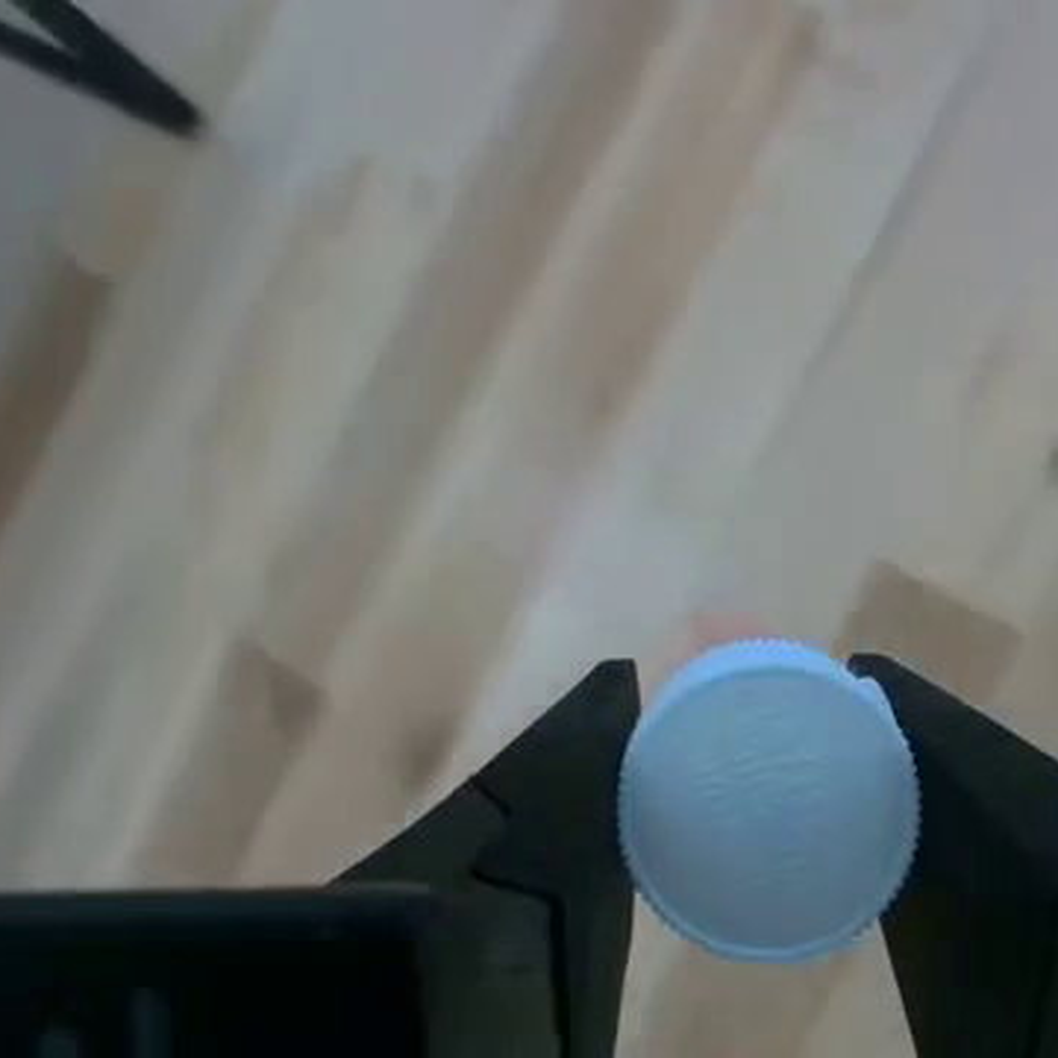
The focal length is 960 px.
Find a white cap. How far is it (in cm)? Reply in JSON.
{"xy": [765, 800], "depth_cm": 7.9}
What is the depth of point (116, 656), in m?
0.32
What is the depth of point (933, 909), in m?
0.08
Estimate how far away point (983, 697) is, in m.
0.28
